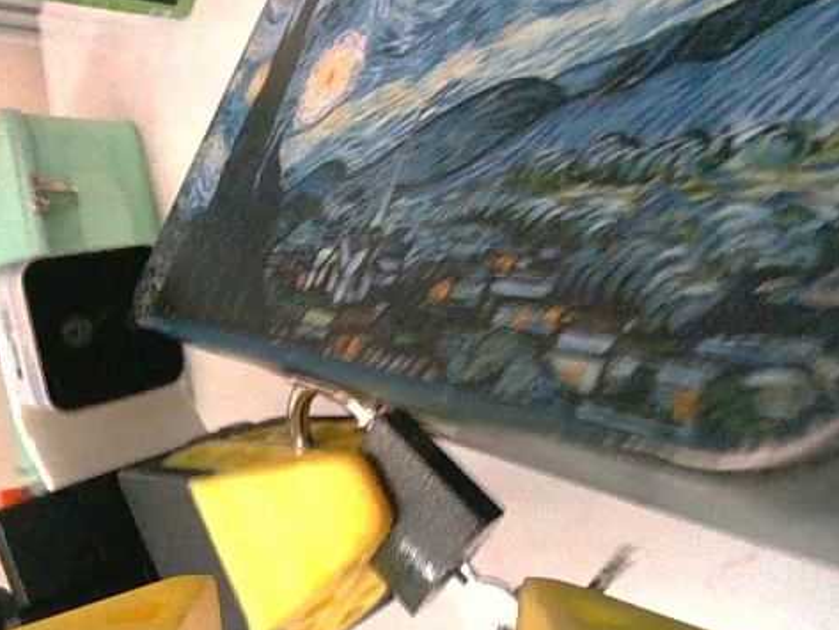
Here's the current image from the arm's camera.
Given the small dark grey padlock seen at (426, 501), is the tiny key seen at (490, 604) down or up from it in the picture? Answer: down
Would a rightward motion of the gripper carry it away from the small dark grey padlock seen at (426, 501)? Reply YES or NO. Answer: NO
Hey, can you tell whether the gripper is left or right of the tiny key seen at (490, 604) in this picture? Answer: left
